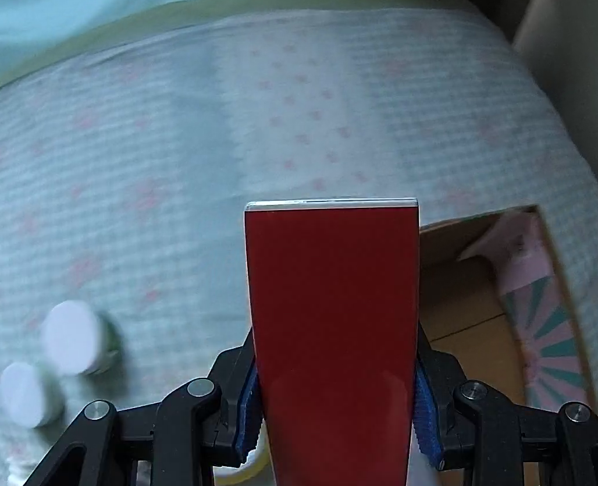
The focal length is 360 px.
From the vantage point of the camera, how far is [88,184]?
367 mm

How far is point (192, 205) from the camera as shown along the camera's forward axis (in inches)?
14.32

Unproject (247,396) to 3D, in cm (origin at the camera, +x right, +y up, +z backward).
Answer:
(-1.3, -3.6, -7.9)

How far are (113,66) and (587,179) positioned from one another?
72.0 centimetres

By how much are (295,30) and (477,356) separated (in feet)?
1.563

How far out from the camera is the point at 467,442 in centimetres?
5.9

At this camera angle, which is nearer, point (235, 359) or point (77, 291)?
point (235, 359)

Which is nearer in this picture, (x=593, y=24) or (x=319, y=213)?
(x=319, y=213)

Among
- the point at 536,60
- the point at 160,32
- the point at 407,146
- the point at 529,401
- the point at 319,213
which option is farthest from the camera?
the point at 536,60

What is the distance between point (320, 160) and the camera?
0.385m

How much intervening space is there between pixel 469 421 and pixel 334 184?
32.8 cm

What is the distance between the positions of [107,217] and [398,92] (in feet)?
1.256

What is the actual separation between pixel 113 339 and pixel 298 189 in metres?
0.244

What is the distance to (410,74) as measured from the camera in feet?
1.416

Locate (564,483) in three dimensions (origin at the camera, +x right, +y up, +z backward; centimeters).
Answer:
(5.0, -4.9, -4.4)

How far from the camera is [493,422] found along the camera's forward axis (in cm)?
6.0

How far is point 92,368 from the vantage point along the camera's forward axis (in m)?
0.270

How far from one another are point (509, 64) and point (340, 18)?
290 millimetres

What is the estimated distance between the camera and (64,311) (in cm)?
27.6

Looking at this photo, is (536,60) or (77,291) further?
(536,60)

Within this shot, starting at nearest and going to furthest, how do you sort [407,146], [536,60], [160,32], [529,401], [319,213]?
[319,213] → [529,401] → [407,146] → [160,32] → [536,60]

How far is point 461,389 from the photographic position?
0.072 m

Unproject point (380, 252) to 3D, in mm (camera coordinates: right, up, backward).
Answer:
(18, -2, -80)
